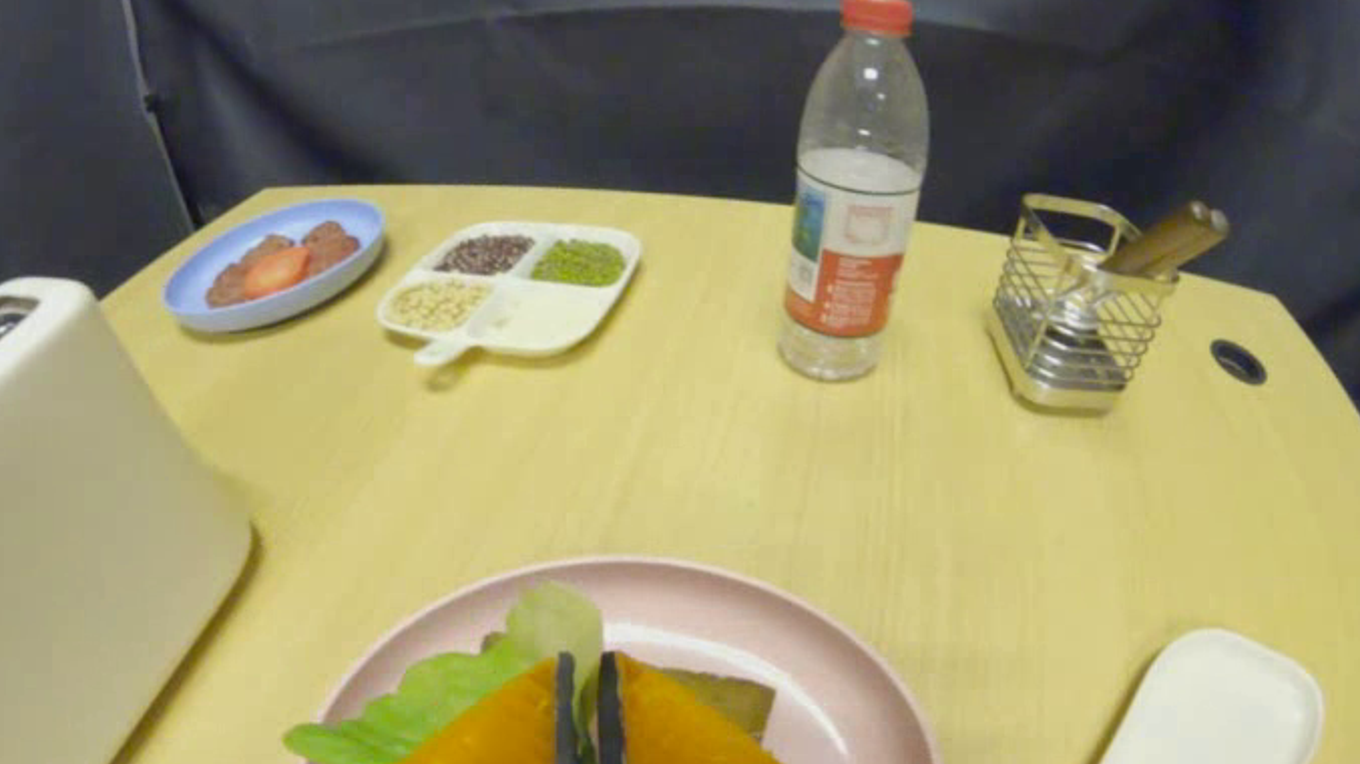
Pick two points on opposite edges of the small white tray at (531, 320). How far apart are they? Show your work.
True size: about 17.6 cm
Edges: (379, 300), (629, 280)
Size in pixels = sqrt((629 - 379)^2 + (300 - 280)^2) = 251 px
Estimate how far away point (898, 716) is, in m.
0.171
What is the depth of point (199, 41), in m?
0.636
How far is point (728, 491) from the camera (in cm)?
29.8
